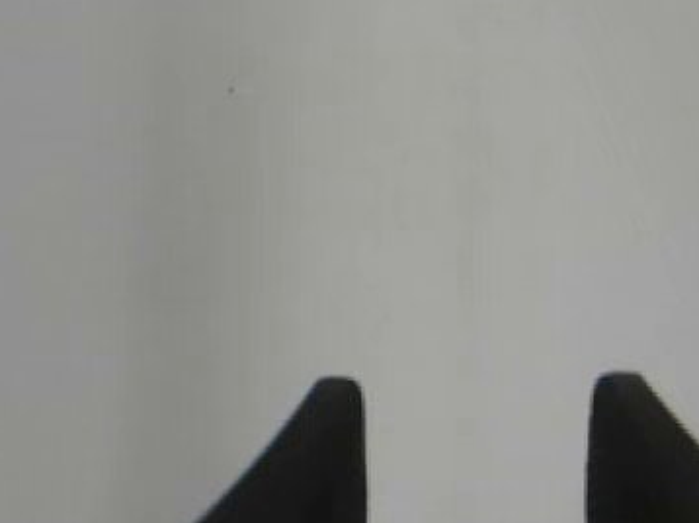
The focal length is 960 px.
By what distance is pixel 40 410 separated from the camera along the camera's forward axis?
0.415 meters

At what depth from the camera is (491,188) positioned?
39.8 centimetres

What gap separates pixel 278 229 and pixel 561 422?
14.2 cm

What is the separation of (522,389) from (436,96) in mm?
127

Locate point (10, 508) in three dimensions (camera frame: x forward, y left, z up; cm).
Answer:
(41.6, 13.3, -9.7)

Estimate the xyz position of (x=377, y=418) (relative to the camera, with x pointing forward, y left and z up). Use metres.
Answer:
(0.404, -0.012, -0.064)

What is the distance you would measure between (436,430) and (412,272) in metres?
0.065

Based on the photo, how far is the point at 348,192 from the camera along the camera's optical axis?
403 mm

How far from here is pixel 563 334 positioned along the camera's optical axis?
39.7 centimetres

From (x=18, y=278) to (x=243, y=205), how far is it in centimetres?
9.5

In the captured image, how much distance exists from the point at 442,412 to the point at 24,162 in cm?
20.1

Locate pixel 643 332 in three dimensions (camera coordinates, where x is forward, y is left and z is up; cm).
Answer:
(39.4, -12.2, -3.0)

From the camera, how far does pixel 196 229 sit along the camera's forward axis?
409 mm

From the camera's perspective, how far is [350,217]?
1.324ft

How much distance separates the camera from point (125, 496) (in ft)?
1.352

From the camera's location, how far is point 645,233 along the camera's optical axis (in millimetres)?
393

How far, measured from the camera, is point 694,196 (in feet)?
1.284

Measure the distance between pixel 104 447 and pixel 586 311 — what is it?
0.204m
